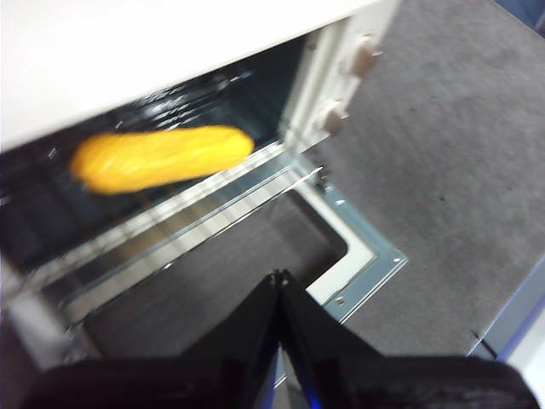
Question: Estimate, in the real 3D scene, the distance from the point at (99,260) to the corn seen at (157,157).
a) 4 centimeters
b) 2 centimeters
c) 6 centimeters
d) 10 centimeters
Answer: d

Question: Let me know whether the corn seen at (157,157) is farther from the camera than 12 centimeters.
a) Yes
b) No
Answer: a

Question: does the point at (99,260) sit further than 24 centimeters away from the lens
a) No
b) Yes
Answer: b

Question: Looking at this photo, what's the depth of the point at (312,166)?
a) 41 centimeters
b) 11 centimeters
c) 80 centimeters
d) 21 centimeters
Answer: a

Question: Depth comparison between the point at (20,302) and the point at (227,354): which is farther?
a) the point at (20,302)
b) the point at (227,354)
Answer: a

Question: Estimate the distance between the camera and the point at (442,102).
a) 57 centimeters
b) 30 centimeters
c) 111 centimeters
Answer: a

